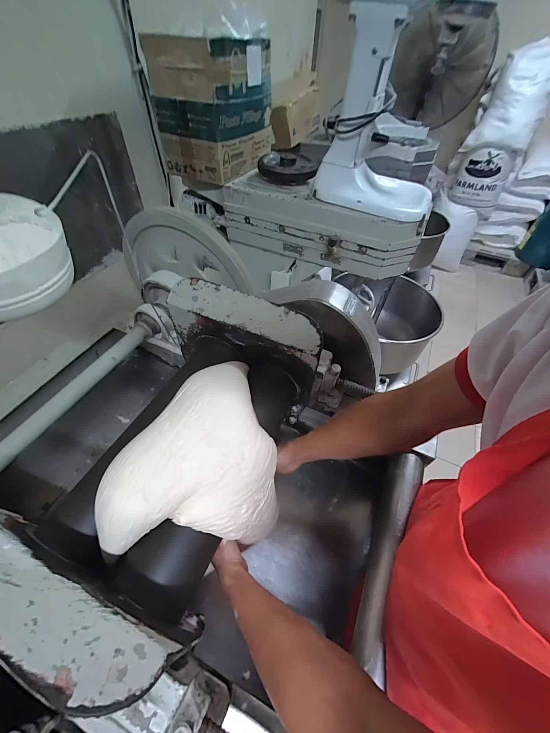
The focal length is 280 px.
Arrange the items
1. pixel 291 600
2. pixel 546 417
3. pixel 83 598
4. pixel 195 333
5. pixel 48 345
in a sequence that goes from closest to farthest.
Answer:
1. pixel 546 417
2. pixel 83 598
3. pixel 195 333
4. pixel 291 600
5. pixel 48 345

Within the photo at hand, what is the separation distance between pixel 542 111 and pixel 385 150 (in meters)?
2.08

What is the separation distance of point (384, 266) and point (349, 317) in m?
0.43

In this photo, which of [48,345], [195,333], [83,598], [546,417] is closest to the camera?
[546,417]

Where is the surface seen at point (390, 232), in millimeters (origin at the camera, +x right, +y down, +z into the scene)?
(334, -388, 805)

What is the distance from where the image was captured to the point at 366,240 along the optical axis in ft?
2.73

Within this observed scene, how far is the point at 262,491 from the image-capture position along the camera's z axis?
0.45m

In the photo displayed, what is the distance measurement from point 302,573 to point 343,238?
38.02 inches

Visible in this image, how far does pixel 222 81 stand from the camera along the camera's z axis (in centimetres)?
74.2

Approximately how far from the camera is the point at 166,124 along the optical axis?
2.766 ft

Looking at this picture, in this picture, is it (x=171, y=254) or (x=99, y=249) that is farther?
(x=99, y=249)

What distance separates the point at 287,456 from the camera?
1.778 feet

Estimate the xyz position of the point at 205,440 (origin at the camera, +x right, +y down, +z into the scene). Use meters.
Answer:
(-0.098, 0.104, 0.395)

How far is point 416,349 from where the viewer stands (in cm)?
112.7

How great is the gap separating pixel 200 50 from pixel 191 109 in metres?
0.12

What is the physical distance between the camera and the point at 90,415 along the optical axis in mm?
851

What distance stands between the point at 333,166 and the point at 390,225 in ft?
0.81

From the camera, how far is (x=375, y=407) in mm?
399

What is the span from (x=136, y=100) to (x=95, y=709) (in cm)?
145.3

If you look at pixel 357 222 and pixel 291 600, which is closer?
pixel 291 600

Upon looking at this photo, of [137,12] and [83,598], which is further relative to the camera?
[137,12]

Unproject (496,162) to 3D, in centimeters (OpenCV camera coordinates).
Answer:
(155.2, -143.5, 195.6)

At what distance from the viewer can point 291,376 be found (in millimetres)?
564
